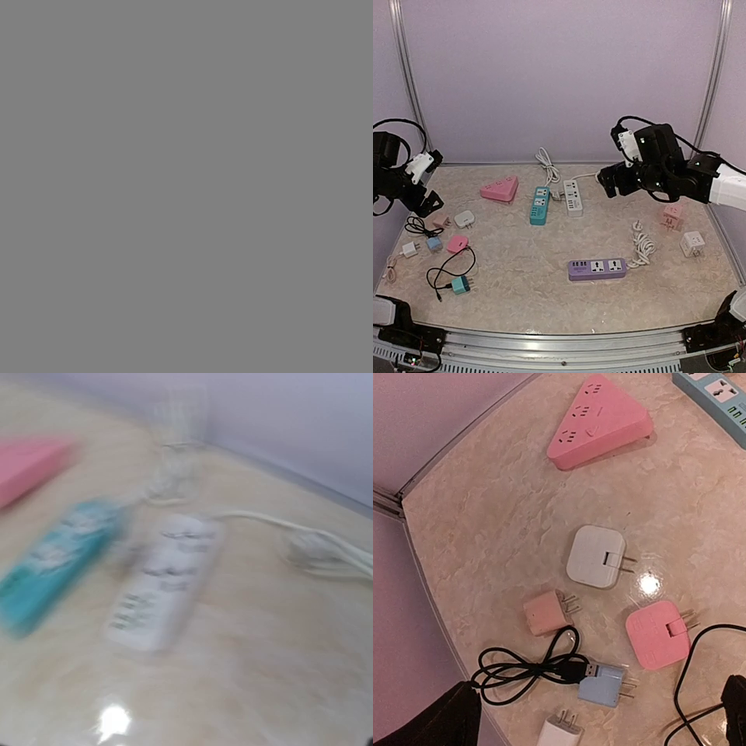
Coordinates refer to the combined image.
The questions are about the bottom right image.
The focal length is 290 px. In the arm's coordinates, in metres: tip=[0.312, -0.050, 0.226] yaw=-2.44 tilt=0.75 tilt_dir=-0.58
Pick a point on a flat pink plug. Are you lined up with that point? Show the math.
Flat pink plug: at (657, 634)
Spot straight below the gripper: (650, 650)
Error right in the picture ≈ 0.008 m
Error up in the picture ≈ 0.017 m
Picture right, in the arm's axes = (cos(yaw), sin(yaw)) = (cos(-2.44), sin(-2.44)) = (-0.764, -0.645)
Picture up, in the arm's axes = (-sin(yaw), cos(yaw)) = (0.645, -0.764)
Move = error right × picture right + error up × picture up = 0.008 × (-0.764, -0.645) + 0.017 × (0.645, -0.764) = (0.005, -0.018) m
Target = tip + move = (0.312, -0.050) + (0.005, -0.018) = (0.317, -0.068) m
Distance to move = √(0.005² + (-0.018)²) = 0.019 m
Lined up (within 0.02 m)? 0.019 < 0.02, so yes
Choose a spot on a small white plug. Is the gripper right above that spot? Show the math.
Small white plug: at (558, 737)
Spot straight below the gripper: (650, 650)
Error right in the picture ≈ -0.101 m
Error up in the picture ≈ -0.099 m
Picture right, in the arm's axes = (cos(yaw), sin(yaw)) = (cos(-2.44), sin(-2.44)) = (-0.764, -0.645)
Picture up, in the arm's axes = (-sin(yaw), cos(yaw)) = (0.645, -0.764)
Move = error right × picture right + error up × picture up = -0.101 × (-0.764, -0.645) + (-0.099) × (0.645, -0.764) = (0.013, 0.141) m
Target = tip + move = (0.312, -0.050) + (0.013, 0.141) = (0.325, 0.091) m
Distance to move = √(0.013² + 0.141²) = 0.142 m
Lined up (within 0.02 m)? 0.142 ≥ 0.02, so no
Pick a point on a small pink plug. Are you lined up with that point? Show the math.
Small pink plug: at (545, 611)
Spot straight below the gripper: (650, 650)
Error right in the picture ≈ -0.109 m
Error up in the picture ≈ 0.044 m
Picture right, in the arm's axes = (cos(yaw), sin(yaw)) = (cos(-2.44), sin(-2.44)) = (-0.764, -0.645)
Picture up, in the arm's axes = (-sin(yaw), cos(yaw)) = (0.645, -0.764)
Move = error right × picture right + error up × picture up = -0.109 × (-0.764, -0.645) + 0.044 × (0.645, -0.764) = (0.112, 0.037) m
Target = tip + move = (0.312, -0.050) + (0.112, 0.037) = (0.424, -0.013) m
Distance to move = √(0.112² + 0.037²) = 0.118 m
Lined up (within 0.02 m)? 0.118 ≥ 0.02, so no
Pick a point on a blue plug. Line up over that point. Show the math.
Blue plug: at (602, 685)
Spot straight below the gripper: (650, 650)
Error right in the picture ≈ -0.049 m
Error up in the picture ≈ -0.035 m
Picture right, in the arm's axes = (cos(yaw), sin(yaw)) = (cos(-2.44), sin(-2.44)) = (-0.764, -0.645)
Picture up, in the arm's axes = (-sin(yaw), cos(yaw)) = (0.645, -0.764)
Move = error right × picture right + error up × picture up = -0.049 × (-0.764, -0.645) + (-0.035) × (0.645, -0.764) = (0.015, 0.058) m
Target = tip + move = (0.312, -0.050) + (0.015, 0.058) = (0.327, 0.008) m
Distance to move = √(0.015² + 0.058²) = 0.060 m
Lined up before the move (within 0.02 m)? 0.060 ≥ 0.02, so no
